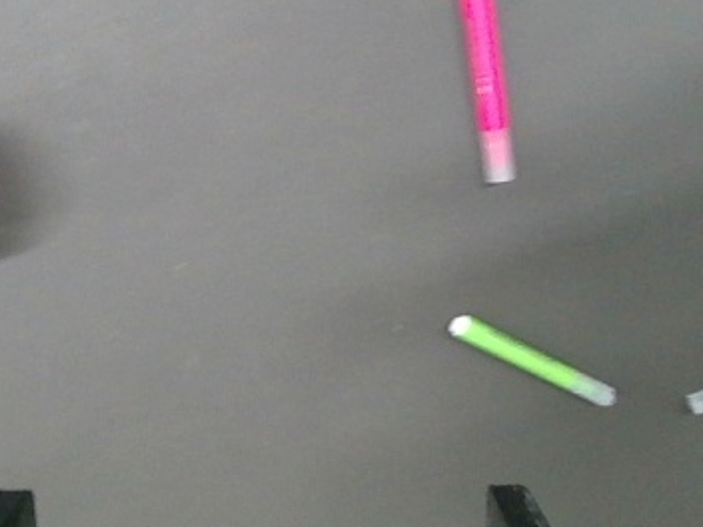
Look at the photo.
From the viewpoint of this photo, point column 482, row 362 is five hundred seventy-three millimetres away.
Point column 546, row 212 has a depth from the camera of five hundred forty-four millimetres.
The estimated distance from point column 184, row 356 to point column 546, row 212 is two hundred seventy-five millimetres.
The range from the camera to point column 140, row 128 is five hundred seven millimetres.
distance from point column 0, row 440 to point column 482, row 362 is roughly three hundred sixty-two millimetres
The actual distance between point column 344, row 246 and point column 140, row 128 is close to one hundred fifty-nine millimetres.
The camera sees point column 184, row 356 at a depth of five hundred fifty-six millimetres.
